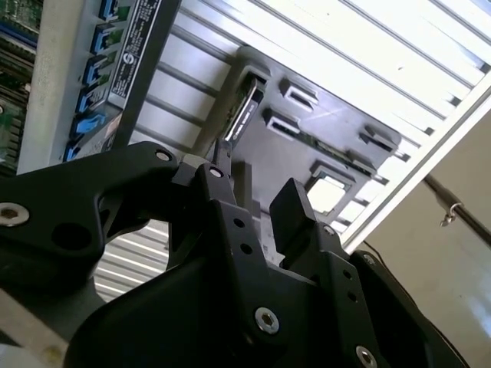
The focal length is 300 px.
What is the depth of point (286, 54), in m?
0.315
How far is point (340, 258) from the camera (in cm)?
10.0
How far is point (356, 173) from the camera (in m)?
0.373
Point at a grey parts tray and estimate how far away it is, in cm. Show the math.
Position in the image: (302, 134)
Edges: (214, 104), (359, 188)
Span in the image = sqrt((359 - 214)^2 + (188 - 104)^2) = 168 px
Real span ≈ 21.1 cm
Depth = focal length * real span / span in the image = 300 * 21.1 / 168 = 37.7 cm
